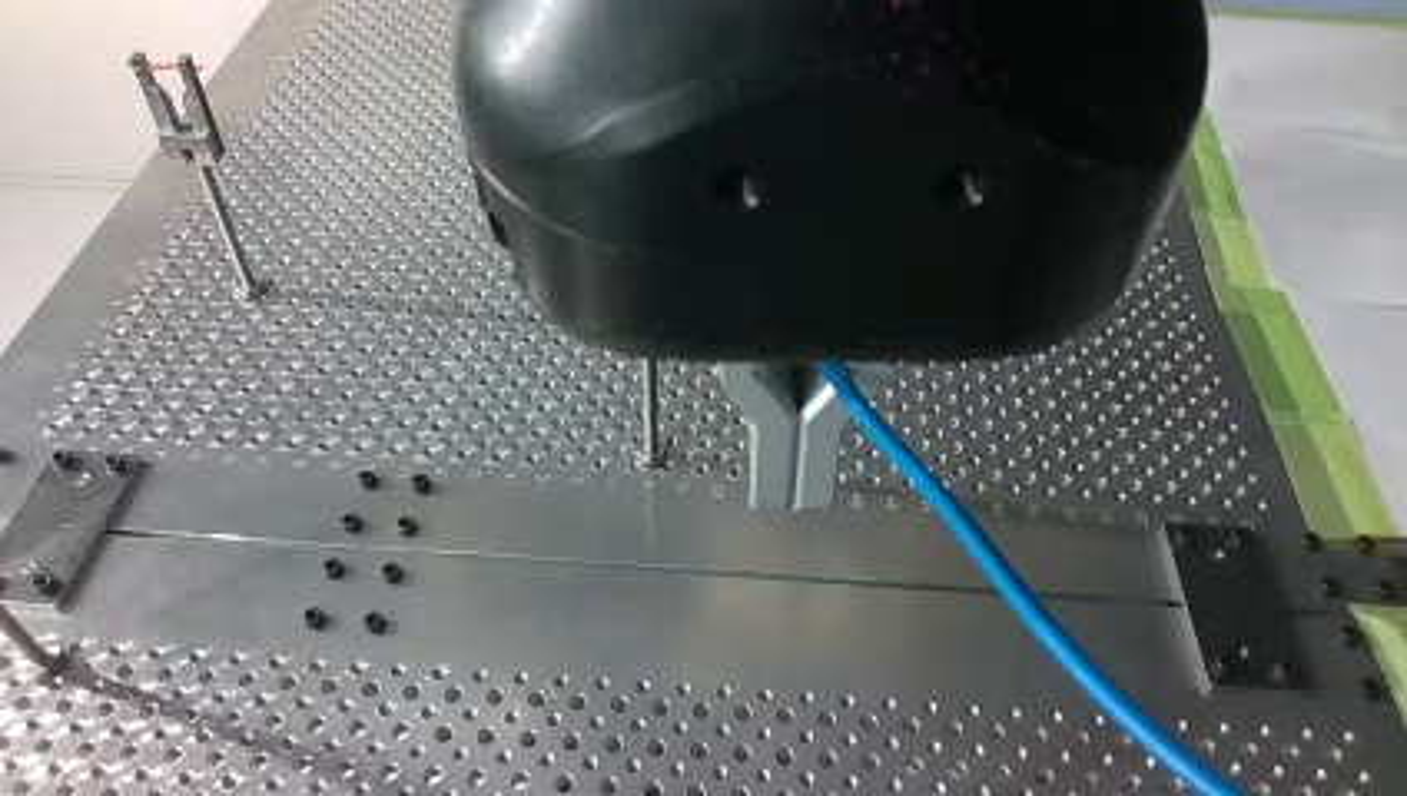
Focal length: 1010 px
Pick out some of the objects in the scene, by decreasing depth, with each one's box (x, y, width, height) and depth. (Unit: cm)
1. metal post: [199, 166, 63, 132]; 60.8 cm
2. metal post: [640, 358, 24, 110]; 58.7 cm
3. black metal plate: [0, 454, 143, 153]; 53.2 cm
4. black metal plate: [1165, 524, 146, 169]; 52.7 cm

